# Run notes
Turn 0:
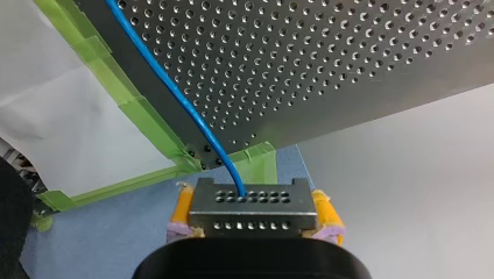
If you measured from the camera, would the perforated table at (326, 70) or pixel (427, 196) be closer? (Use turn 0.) The perforated table at (326, 70)
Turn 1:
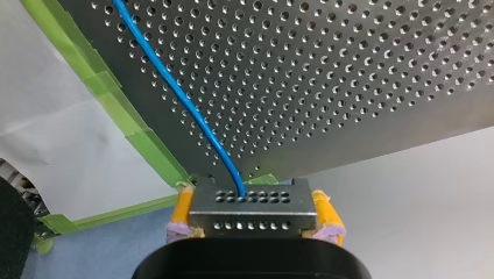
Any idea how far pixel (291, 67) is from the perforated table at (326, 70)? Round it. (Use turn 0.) About 4 cm
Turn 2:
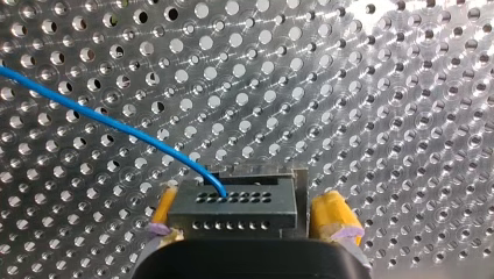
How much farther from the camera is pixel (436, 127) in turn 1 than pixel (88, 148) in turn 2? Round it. 16 cm
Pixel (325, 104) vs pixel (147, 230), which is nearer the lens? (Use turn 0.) Pixel (325, 104)
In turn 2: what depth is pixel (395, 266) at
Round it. About 30 cm
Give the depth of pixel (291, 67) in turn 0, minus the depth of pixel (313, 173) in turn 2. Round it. 14 cm
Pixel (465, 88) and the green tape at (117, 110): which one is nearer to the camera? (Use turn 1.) Pixel (465, 88)
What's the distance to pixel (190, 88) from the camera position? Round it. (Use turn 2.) About 25 cm
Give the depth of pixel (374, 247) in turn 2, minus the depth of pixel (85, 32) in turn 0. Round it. -11 cm
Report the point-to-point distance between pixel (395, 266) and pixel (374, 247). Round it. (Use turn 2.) About 3 cm
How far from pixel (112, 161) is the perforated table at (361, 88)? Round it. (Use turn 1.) About 36 cm
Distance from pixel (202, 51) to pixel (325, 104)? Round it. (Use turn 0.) About 16 cm
